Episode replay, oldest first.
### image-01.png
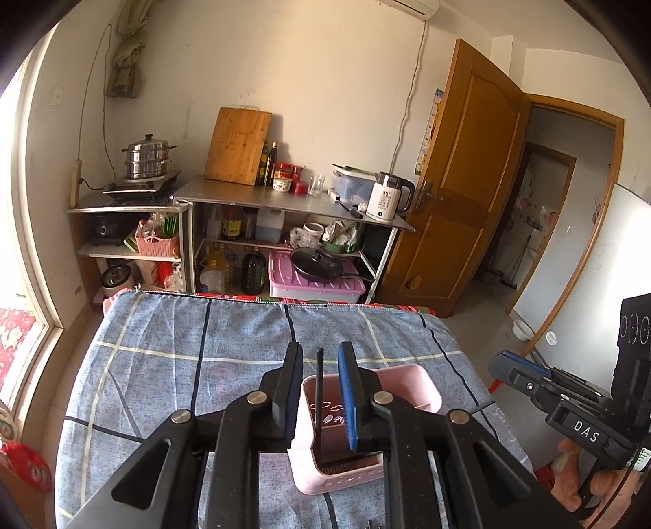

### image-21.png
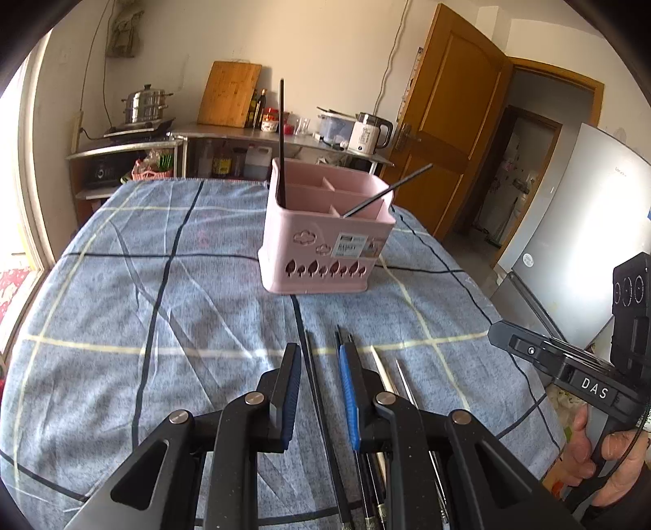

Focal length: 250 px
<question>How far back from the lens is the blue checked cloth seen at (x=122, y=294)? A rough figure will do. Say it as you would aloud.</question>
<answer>Two hundred twenty-five millimetres.</answer>
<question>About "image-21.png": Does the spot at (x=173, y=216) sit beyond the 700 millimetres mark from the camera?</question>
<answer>No.</answer>
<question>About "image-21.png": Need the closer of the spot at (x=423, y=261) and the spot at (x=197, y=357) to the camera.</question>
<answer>The spot at (x=197, y=357).</answer>
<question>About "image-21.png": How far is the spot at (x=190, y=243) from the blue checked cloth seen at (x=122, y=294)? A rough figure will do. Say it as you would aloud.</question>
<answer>One hundred thirty millimetres.</answer>
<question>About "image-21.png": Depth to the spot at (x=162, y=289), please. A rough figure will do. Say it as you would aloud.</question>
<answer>Two hundred fifty millimetres.</answer>
